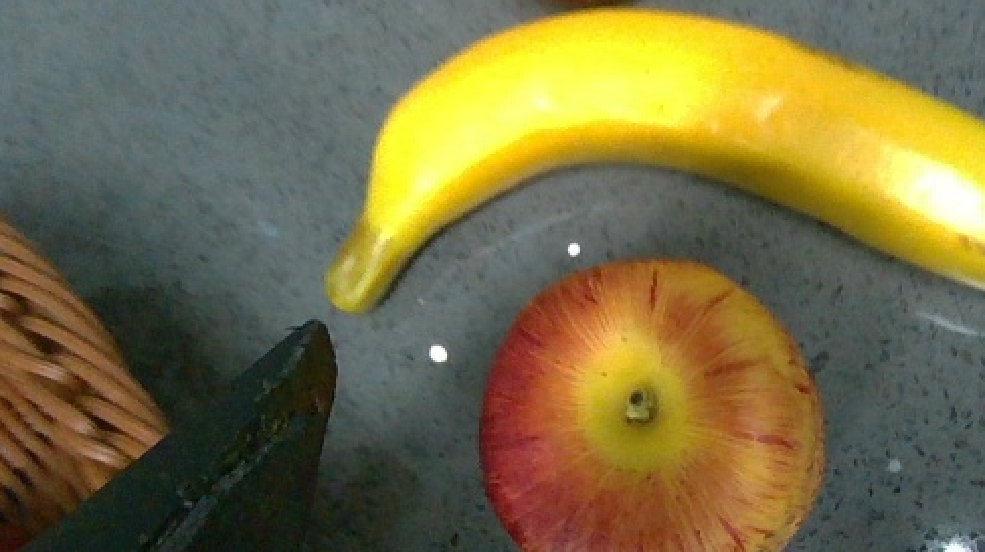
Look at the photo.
In the gripper frame, what is the left/right and up/down move toward the apple basket located at 43,407?
Options: right: 0.116 meters, up: 0.051 meters | left: 0.116 meters, down: 0.051 meters | left: 0.116 meters, up: 0.051 meters | right: 0.116 meters, down: 0.051 meters
left: 0.116 meters, down: 0.051 meters
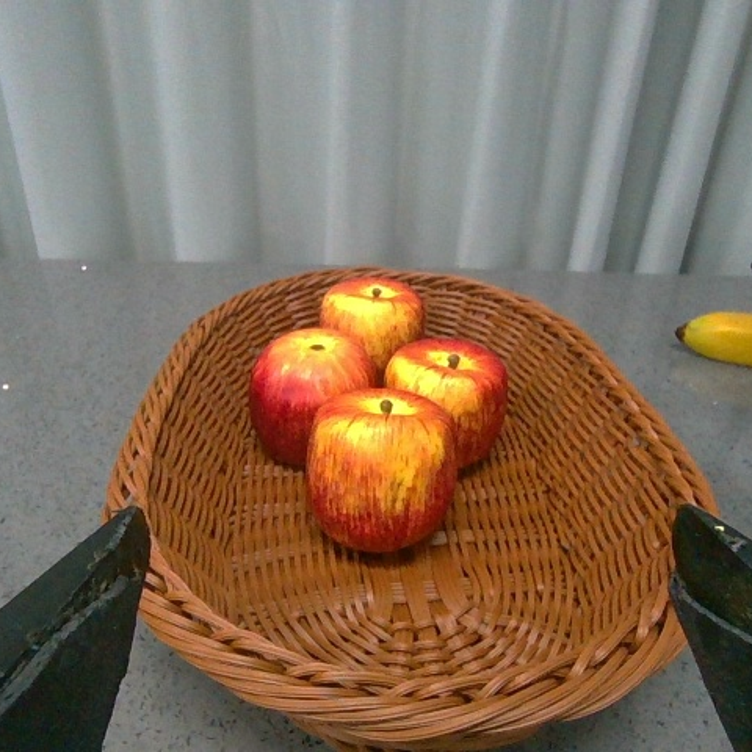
In the gripper frame, what is the left/right and up/down move toward the apple basket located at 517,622?
Options: right: 0.061 meters, down: 0.137 meters | left: 0.061 meters, up: 0.137 meters | right: 0.061 meters, up: 0.137 meters | left: 0.061 meters, down: 0.137 meters
right: 0.061 meters, down: 0.137 meters
